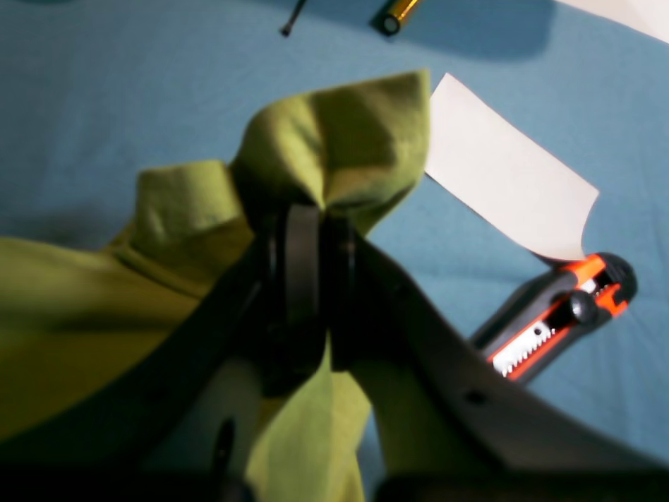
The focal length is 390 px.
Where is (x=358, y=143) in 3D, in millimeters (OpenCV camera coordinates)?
(7, -30, 110)

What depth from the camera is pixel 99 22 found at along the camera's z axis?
19.6cm

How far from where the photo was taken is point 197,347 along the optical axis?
6.7 cm

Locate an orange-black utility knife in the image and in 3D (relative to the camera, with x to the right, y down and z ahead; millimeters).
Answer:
[555, 315], at (126, 37, 226)

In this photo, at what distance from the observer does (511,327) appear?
21.9 centimetres

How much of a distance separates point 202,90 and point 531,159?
0.715 ft

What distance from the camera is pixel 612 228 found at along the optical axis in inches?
11.01

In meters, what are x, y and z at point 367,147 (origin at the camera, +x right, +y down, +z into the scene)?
(0.009, -0.029, 0.109)

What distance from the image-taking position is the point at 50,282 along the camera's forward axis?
134 mm

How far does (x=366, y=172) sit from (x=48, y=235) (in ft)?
0.486

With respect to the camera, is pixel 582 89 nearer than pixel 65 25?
No

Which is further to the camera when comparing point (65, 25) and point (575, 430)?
point (65, 25)

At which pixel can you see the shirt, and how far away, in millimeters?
(344,138), 110 millimeters

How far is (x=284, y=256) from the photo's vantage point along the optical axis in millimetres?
95

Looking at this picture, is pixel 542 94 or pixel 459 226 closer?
pixel 459 226

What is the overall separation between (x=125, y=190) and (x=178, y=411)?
15.9 cm

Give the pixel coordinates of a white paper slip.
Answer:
[499,175]

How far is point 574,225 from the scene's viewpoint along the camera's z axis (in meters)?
0.269

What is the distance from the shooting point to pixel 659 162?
12.45 inches

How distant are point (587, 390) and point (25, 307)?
288mm
